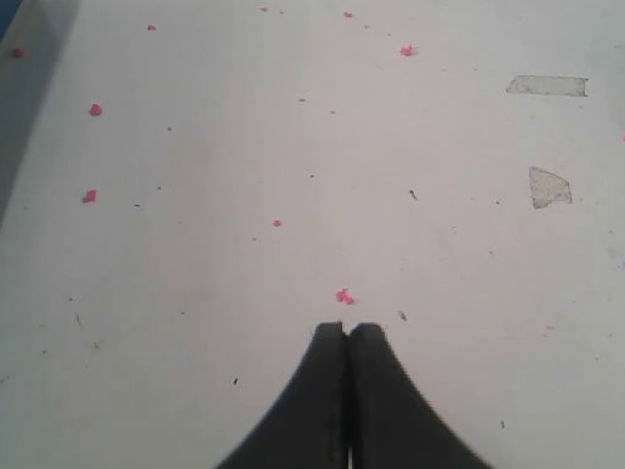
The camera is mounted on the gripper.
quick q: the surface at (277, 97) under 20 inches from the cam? Yes
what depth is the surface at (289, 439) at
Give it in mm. 78 millimeters
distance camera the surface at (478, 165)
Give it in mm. 312 millimeters
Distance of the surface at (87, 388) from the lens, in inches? 9.3 inches
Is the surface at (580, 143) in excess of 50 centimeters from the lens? No
